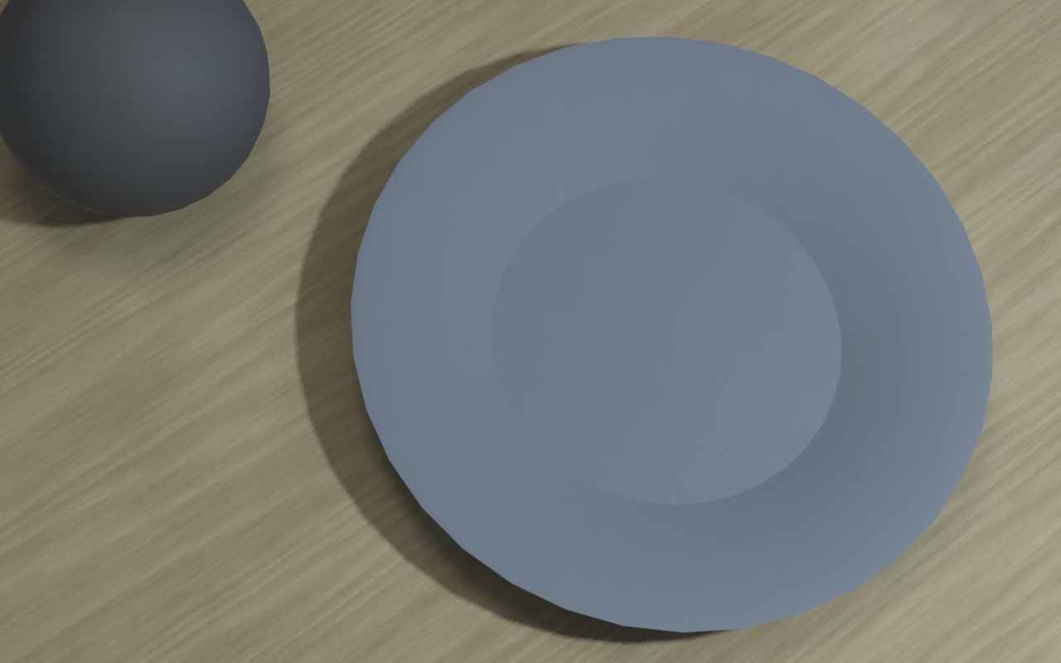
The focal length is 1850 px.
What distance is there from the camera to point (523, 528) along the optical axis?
16.99 inches

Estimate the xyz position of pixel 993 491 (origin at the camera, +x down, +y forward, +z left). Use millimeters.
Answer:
(40, 458, -114)

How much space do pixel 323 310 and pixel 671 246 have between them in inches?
3.54

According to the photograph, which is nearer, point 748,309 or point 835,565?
point 835,565

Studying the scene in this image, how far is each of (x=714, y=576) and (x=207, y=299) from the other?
0.143m

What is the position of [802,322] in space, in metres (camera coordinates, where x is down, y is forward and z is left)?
(-0.002, 0.468, -0.069)

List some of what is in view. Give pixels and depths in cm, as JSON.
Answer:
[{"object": "plate", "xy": [671, 334], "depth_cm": 46.4}]

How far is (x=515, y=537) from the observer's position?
16.90 inches

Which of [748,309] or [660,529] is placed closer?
[660,529]

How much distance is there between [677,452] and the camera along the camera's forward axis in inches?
17.79

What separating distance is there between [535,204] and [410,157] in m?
0.035

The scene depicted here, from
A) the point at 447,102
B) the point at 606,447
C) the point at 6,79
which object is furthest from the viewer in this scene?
the point at 447,102

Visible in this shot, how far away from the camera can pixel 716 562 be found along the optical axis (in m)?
0.433

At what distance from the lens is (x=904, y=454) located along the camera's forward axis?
44.6 cm

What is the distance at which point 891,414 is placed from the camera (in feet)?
1.484

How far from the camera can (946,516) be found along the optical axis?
455 millimetres

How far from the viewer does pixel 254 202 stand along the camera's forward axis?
474 mm

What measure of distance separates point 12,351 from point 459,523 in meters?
0.120
